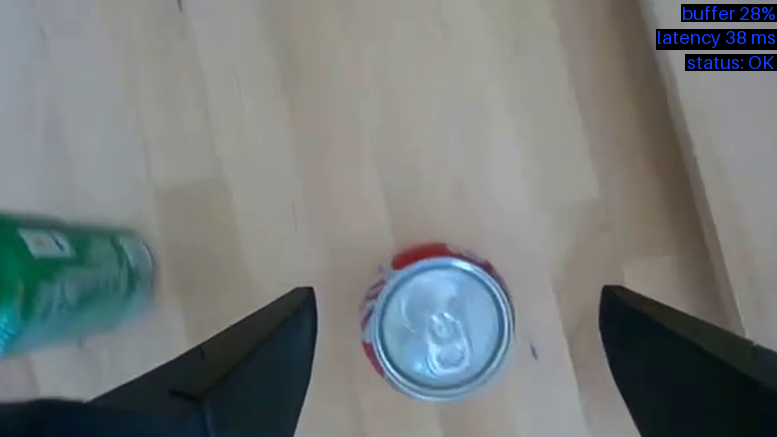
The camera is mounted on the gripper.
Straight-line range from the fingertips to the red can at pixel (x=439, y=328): 3 in.
